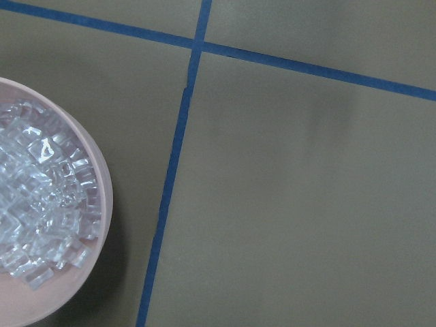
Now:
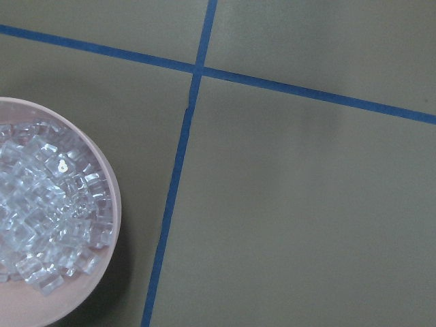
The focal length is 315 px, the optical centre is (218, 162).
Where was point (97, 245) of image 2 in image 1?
[89, 237]
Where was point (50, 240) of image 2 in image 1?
[37, 230]
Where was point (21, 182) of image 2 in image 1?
[3, 169]
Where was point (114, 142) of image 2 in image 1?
[107, 125]
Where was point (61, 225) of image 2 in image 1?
[48, 215]
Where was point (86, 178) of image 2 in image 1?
[74, 164]
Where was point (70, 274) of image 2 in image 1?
[60, 267]
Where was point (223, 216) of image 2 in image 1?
[224, 206]
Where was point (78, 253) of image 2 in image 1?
[67, 245]
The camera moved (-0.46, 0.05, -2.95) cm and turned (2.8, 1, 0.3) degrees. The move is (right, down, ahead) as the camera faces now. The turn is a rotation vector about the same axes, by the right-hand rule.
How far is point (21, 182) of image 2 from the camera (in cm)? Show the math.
Match in image 1: (3, 169)
Lens distortion: small
Corrected for the turn = (3, 169) rotated by (-2.8, -1, -0.3) degrees = (-6, 186)
Shift in x = -6 - 21 = -27 px
Pixels from centre = -6 - 218 = -224 px
Depth = (focal length * move right - pixels from centre * move ahead) / shift = (315 * (-0.46) - (-224) * (-2.95)) / (-27) = (-144.9 - 660.8) / (-27) = -805.7 / (-27) = 29.8 cm
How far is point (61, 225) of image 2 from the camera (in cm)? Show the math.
Match in image 1: (48, 215)
Lens distortion: small
Corrected for the turn = (48, 215) rotated by (-2.8, -1, -0.3) degrees = (39, 232)
Shift in x = 39 - 61 = -22 px
Pixels from centre = 39 - 218 = -179 px
Depth = (focal length * move right - pixels from centre * move ahead) / shift = (315 * (-0.46) - (-179) * (-2.95)) / (-22) = (-144.9 - 528.05) / (-22) = -672.95 / (-22) = 30.6 cm
